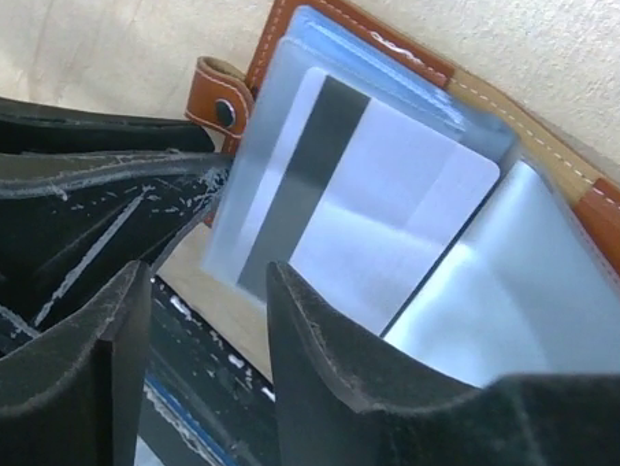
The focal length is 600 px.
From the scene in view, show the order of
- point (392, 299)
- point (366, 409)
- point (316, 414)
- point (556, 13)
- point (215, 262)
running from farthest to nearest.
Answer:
1. point (215, 262)
2. point (392, 299)
3. point (556, 13)
4. point (316, 414)
5. point (366, 409)

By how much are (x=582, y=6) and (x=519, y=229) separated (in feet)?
0.169

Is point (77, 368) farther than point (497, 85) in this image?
No

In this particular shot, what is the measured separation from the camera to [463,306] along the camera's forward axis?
168mm

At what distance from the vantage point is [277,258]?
19.7 cm

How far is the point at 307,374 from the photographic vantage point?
0.296ft

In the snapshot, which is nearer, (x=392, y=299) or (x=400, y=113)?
(x=400, y=113)

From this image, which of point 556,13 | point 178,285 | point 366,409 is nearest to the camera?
point 366,409

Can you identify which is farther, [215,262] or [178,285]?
[178,285]

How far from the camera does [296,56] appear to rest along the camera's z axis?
0.169 metres

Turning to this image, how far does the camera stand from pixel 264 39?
0.613 feet

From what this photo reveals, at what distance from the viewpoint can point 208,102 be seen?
0.198 metres

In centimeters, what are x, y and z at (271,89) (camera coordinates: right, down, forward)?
(-1.2, -4.2, 17.5)

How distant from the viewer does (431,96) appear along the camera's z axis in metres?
0.158

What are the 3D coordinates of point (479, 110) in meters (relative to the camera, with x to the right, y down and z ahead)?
(0.042, -0.031, 0.157)

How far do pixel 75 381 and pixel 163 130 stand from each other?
0.129 m

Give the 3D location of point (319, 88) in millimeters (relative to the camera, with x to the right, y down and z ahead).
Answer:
(2, -40, 166)

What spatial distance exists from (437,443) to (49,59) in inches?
10.66

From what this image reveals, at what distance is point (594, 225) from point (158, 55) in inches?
6.20

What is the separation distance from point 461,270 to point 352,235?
32 millimetres

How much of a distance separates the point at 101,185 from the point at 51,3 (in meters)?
0.140

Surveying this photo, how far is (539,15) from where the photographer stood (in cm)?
14.4

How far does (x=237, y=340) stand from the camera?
0.844 ft
